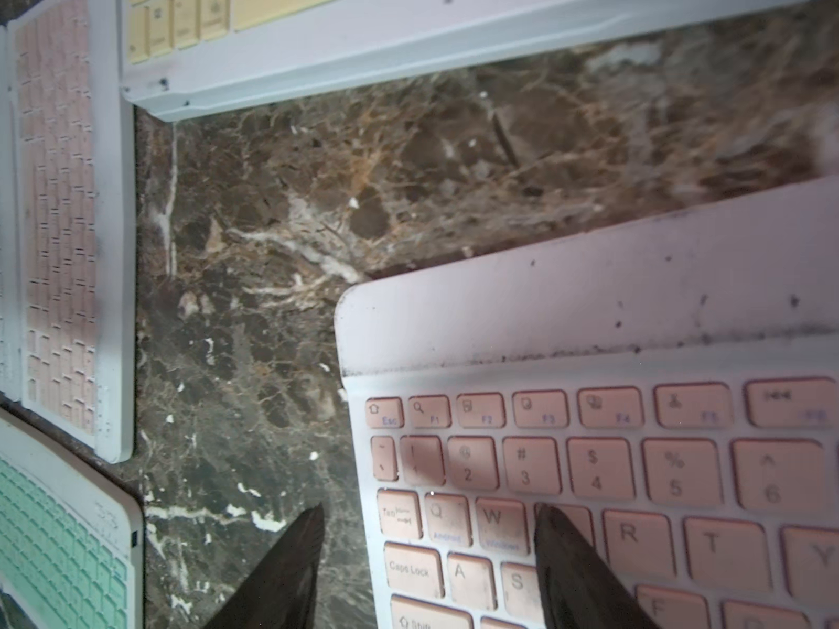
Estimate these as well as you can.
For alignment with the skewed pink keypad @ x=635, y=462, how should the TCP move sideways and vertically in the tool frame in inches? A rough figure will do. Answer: 2 inches right; 1 inch up
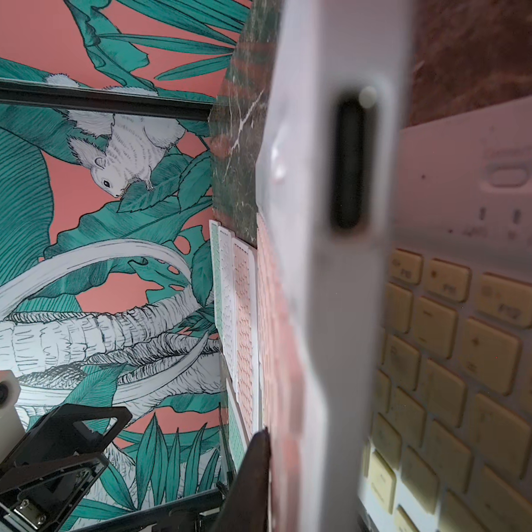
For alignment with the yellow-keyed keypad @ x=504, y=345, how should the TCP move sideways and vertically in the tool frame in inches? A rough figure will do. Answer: 2 inches right; 2 inches up
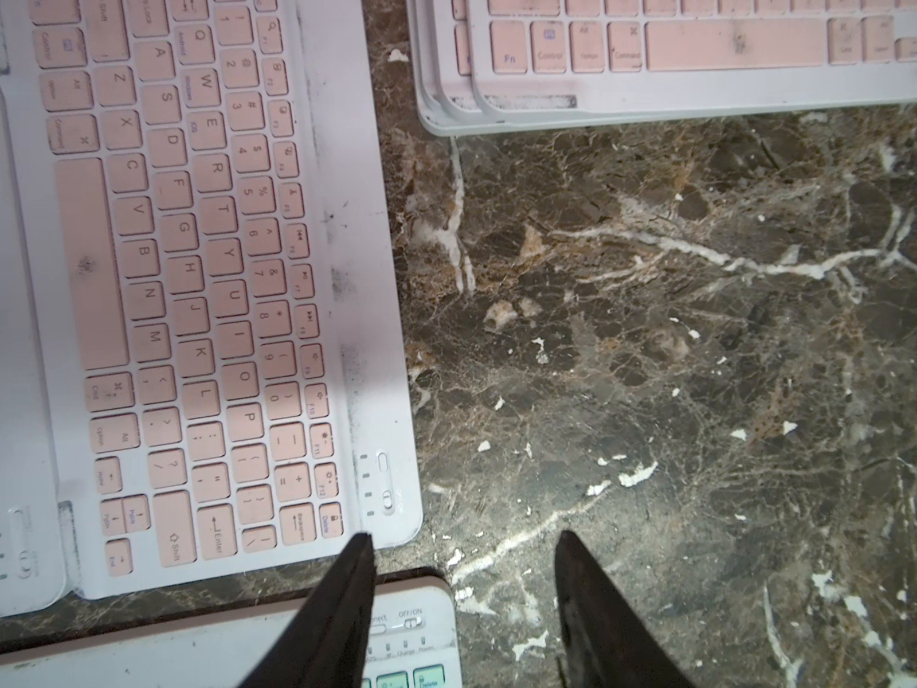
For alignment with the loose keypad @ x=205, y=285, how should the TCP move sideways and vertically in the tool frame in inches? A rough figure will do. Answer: 4 inches left; 1 inch up
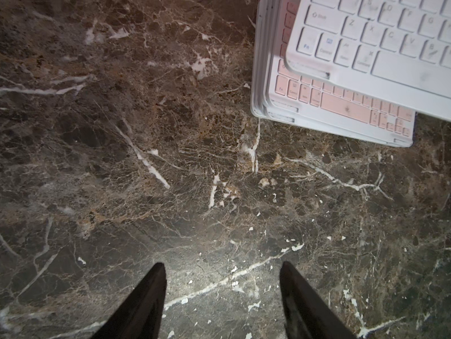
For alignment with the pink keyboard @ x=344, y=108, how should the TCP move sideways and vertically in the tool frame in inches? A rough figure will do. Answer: 6 inches right; 2 inches up
